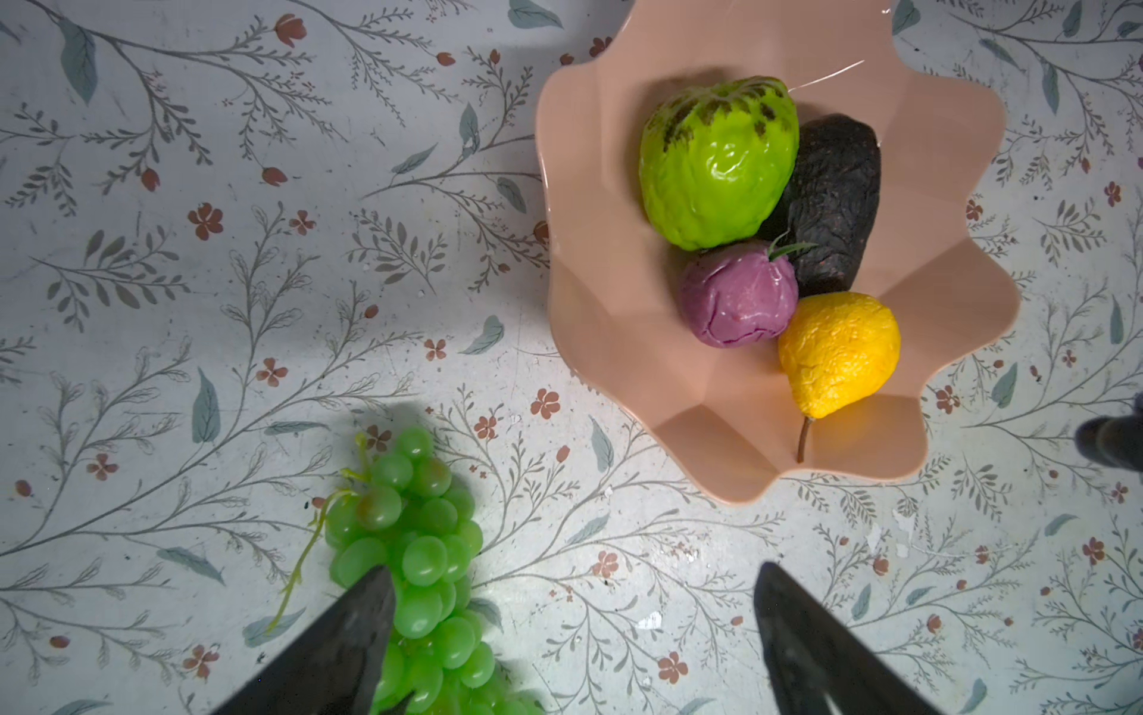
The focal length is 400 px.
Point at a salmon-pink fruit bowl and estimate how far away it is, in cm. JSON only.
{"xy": [708, 398], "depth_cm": 22.2}
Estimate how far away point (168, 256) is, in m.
0.204
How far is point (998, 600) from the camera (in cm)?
28.1
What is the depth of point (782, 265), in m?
0.195
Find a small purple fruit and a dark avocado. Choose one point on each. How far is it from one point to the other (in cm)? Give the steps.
Small purple fruit: pixel (740, 289), depth: about 19.3 cm
Dark avocado: pixel (827, 207), depth: about 20.0 cm
Gap across the image: about 6.1 cm
Depth gap = 20.0 - 19.3 = 0.7 cm
Straight-line distance = sqrt(gap across the image^2 + depth gap^2) = sqrt(6.1^2 + 0.7^2) = 6.1 cm
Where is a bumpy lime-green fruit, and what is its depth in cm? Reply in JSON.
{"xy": [720, 135], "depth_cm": 16.8}
